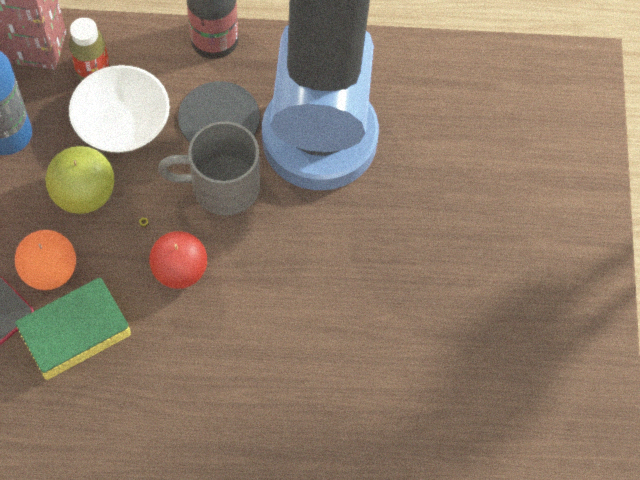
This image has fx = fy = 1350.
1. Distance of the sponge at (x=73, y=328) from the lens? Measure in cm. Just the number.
147
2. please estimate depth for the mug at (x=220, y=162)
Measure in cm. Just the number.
159
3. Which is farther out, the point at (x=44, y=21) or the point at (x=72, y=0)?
point at (x=72, y=0)
